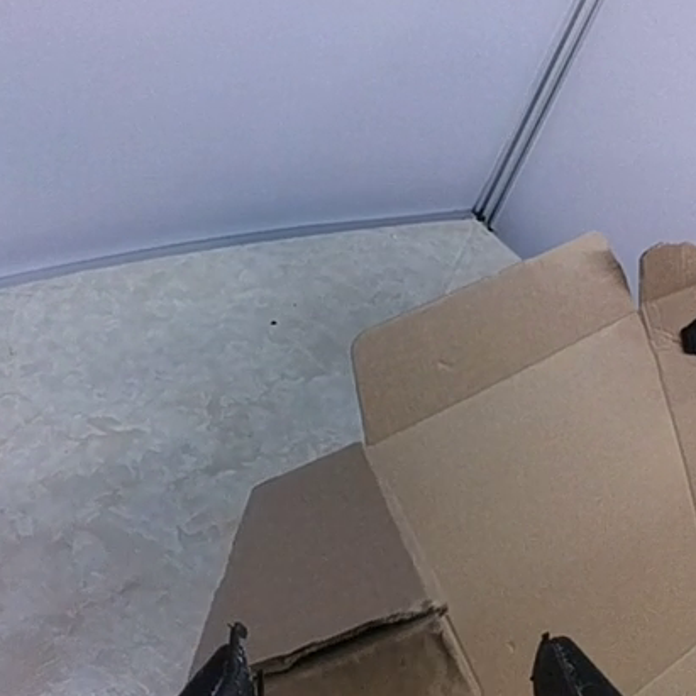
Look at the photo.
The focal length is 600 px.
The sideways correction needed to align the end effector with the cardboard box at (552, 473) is 9 cm to the right.
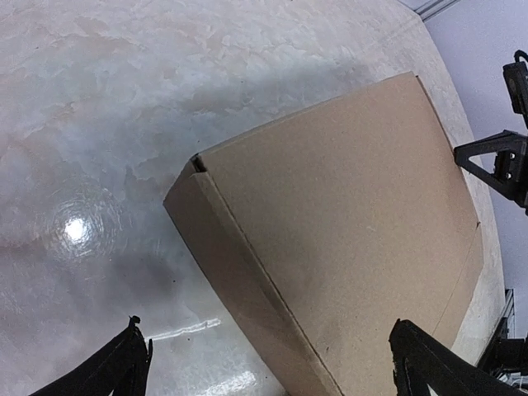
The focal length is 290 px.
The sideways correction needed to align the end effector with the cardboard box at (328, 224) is 3 cm to the right.
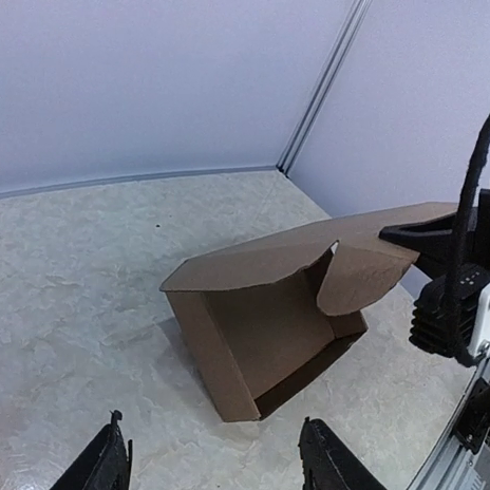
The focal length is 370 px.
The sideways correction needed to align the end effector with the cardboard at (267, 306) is 8 cm to the right.
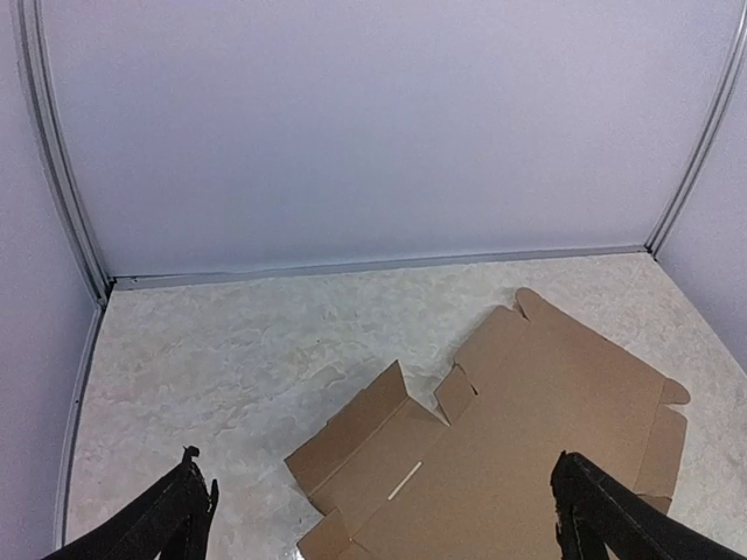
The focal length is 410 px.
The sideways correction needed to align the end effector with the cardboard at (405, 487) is 3 cm to the right.
